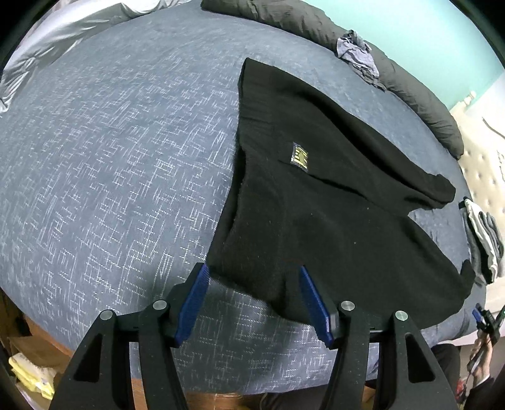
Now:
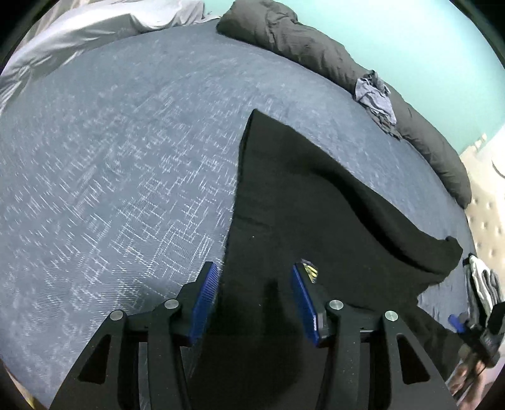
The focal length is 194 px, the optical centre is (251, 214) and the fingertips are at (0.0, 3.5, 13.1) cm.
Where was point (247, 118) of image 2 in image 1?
[241, 67]
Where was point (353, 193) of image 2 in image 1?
[336, 116]
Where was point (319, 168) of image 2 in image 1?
[303, 91]
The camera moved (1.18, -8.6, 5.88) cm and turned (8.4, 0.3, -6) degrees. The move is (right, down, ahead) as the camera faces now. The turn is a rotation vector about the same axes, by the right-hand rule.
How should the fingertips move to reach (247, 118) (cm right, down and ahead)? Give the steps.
Match in image 1: (241, 67)
Lens distortion: too large to triangulate
Depth by eye: about 26.7 cm
Right of the camera: about -0.7 cm
Down from the camera: about -14.5 cm
From the fingertips = (right, down, depth) - fingertips = (-0.7, -14.5, 26.7) - (0.0, 3.5, 13.1) = (-0.7, -18.0, 13.6) cm
Between the fingers? no
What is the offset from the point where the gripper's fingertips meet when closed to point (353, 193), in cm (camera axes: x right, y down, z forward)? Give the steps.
Match in image 1: (336, 116)
Lens distortion: too large to triangulate
Depth by eye: about 21.6 cm
Right of the camera: about 12.5 cm
Down from the camera: about -2.6 cm
From the fingertips = (right, down, depth) - fingertips = (12.5, -2.6, 21.6) - (0.0, 3.5, 13.1) = (12.5, -6.1, 8.5) cm
Between the fingers? no
